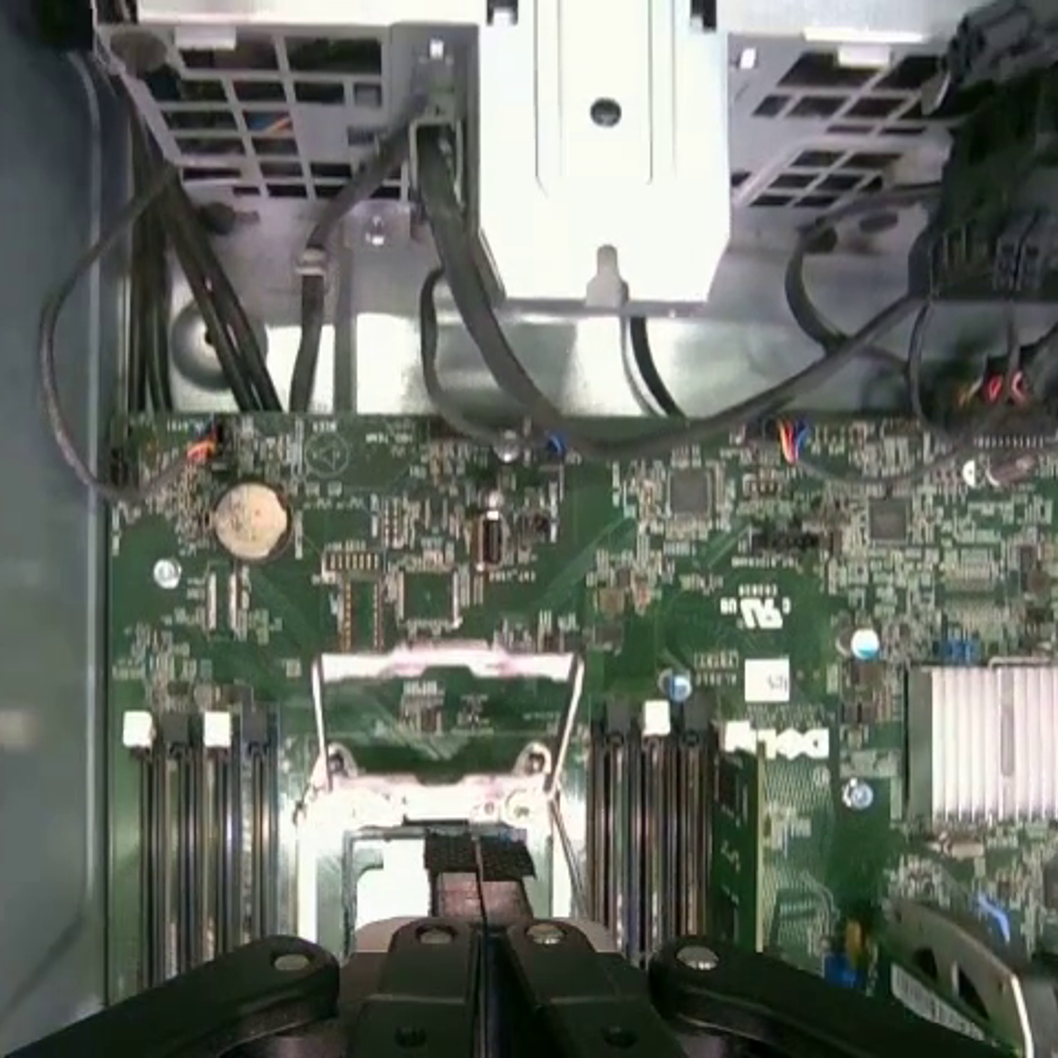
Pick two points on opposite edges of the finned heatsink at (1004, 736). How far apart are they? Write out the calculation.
True size ~ 4.3 cm
Edges: (1002, 666), (1007, 818)
Apparent size = sqrt((1007 - 1002)**2 + (818 - 666)**2) = 152 px
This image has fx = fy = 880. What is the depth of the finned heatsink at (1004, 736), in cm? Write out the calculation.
Depth = focal length * true size / apparent size = 880 * 4.3 / 152 = 24.9 cm
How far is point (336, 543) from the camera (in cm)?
24.7
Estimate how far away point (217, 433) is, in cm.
22.9
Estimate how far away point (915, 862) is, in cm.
25.1
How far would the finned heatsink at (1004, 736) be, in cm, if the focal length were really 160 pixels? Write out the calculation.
Depth = focal length * true size / apparent size = 160 * 4.3 / 152 = 4.5 cm
